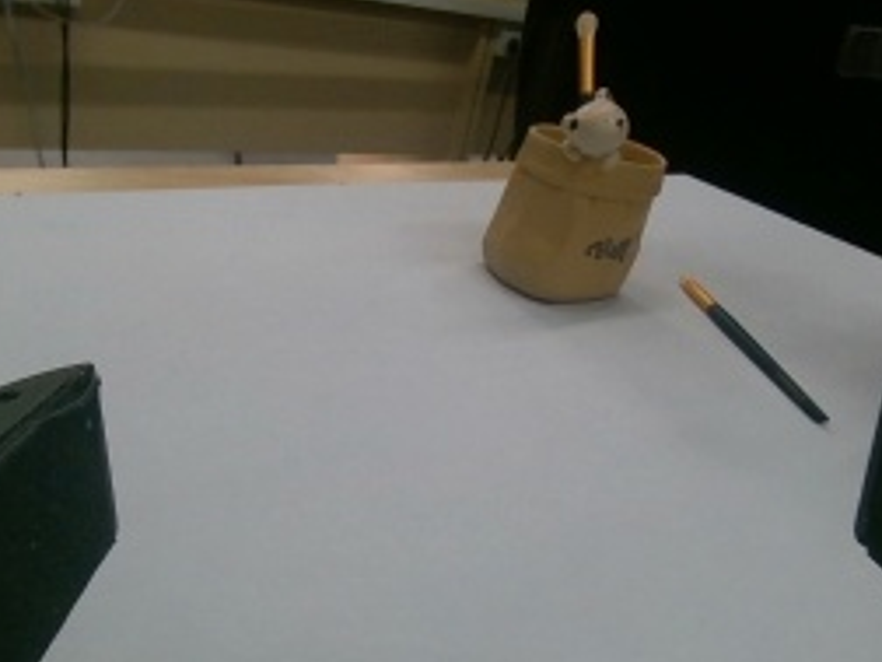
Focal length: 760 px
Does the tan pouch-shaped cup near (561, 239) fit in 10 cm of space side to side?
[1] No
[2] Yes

[2] Yes

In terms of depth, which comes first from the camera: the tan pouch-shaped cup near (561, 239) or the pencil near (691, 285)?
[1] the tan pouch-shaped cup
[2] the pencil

[1] the tan pouch-shaped cup

